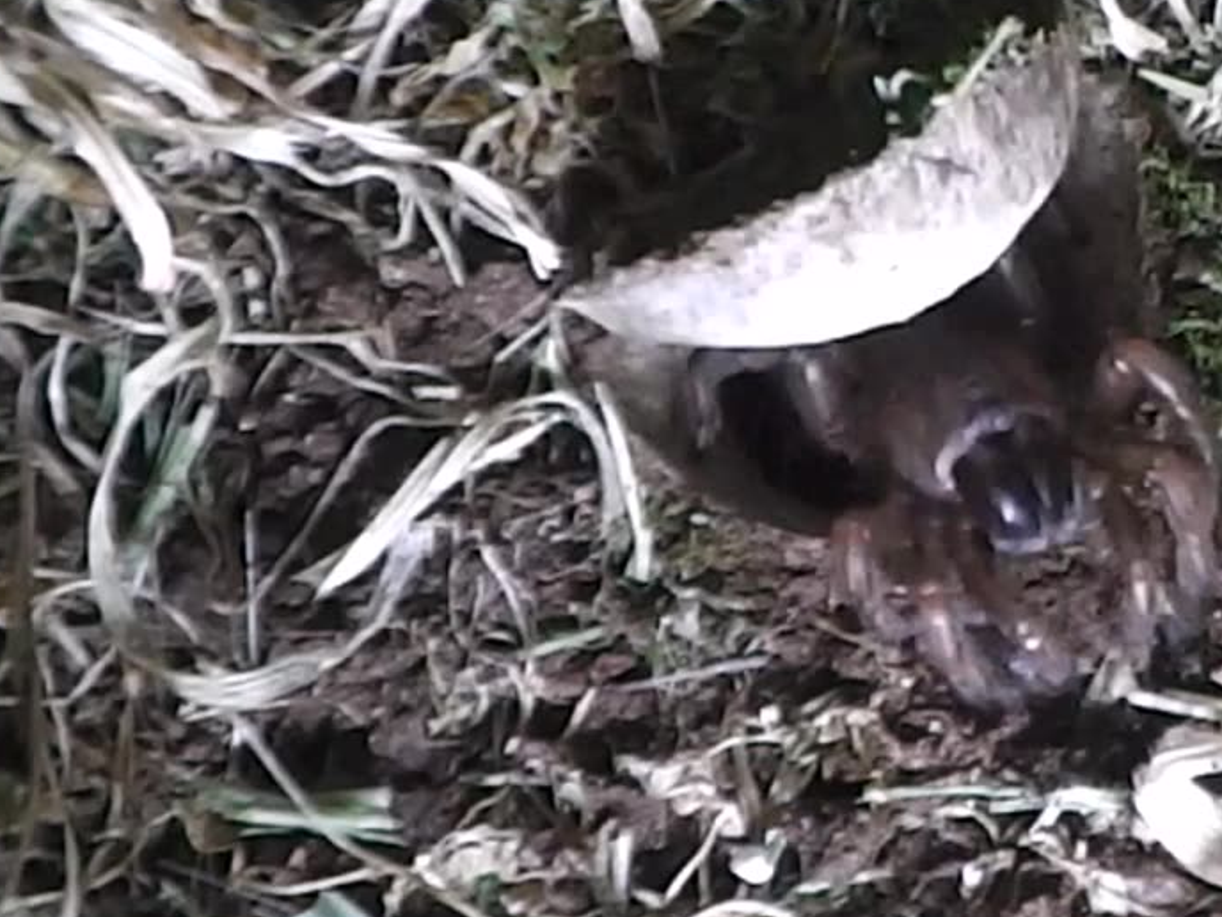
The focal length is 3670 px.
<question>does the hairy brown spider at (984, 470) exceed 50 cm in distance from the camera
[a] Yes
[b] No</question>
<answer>[b] No</answer>
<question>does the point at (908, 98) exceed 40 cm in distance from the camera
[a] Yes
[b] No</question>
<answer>[b] No</answer>
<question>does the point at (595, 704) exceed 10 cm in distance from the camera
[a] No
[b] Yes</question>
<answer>[b] Yes</answer>
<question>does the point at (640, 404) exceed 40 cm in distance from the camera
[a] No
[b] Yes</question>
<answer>[a] No</answer>
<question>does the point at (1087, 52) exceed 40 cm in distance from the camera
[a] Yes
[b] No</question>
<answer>[b] No</answer>
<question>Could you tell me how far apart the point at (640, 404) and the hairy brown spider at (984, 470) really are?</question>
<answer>2.5 cm</answer>
